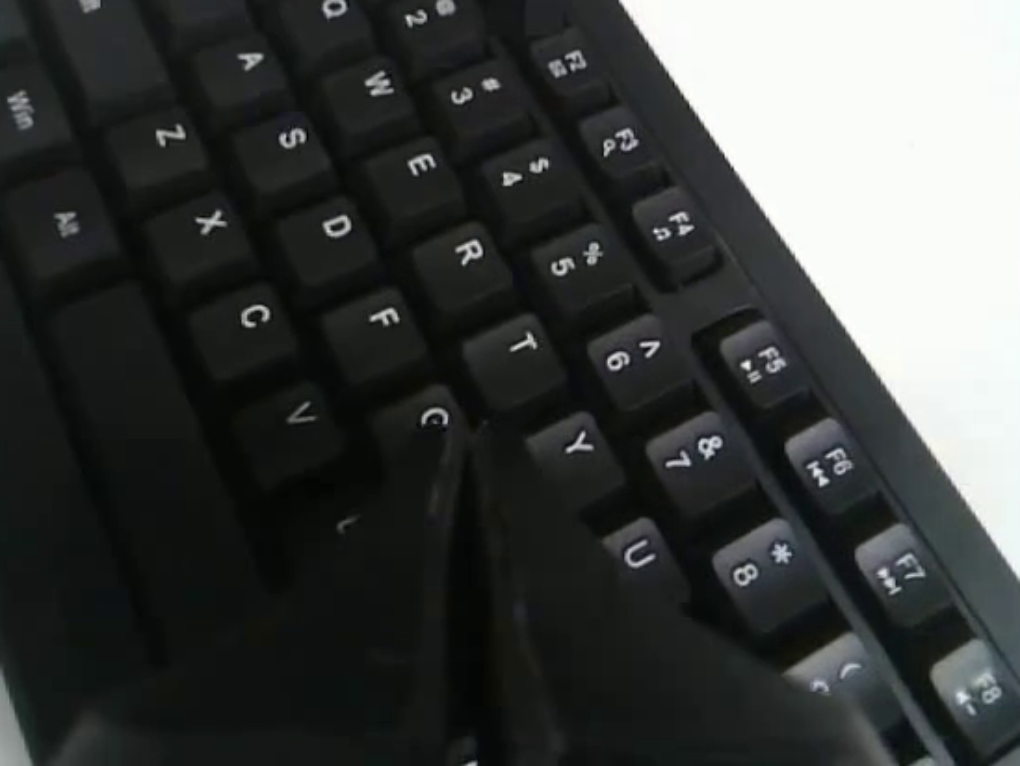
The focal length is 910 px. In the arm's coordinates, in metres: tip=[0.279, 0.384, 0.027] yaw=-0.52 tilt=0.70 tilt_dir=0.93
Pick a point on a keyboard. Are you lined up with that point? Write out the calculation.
Keyboard: pixel (270, 171)
Spot straight below the gripper: (445, 548)
Gap right in the picture: about -0.032 m
Gap up in the picture: about 0.062 m
Picture right, in the arm's axes = (cos(yaw), sin(yaw)) = (cos(-0.52), sin(-0.52)) = (0.868, -0.497)
Picture up, in the arm's axes = (-sin(yaw), cos(yaw)) = (0.497, 0.868)
Move = gap right * picture right + gap up * picture up = -0.032 * (0.868, -0.497) + 0.062 * (0.497, 0.868) = (0.003, 0.070) m
New position = tip + move = (0.279, 0.384) + (0.003, 0.070) = (0.282, 0.454) m
Length of the move = sqrt(0.003^2 + 0.070^2) = 0.070 m
Lined up (within 0.02 m)? 0.070 >= 0.02, so no
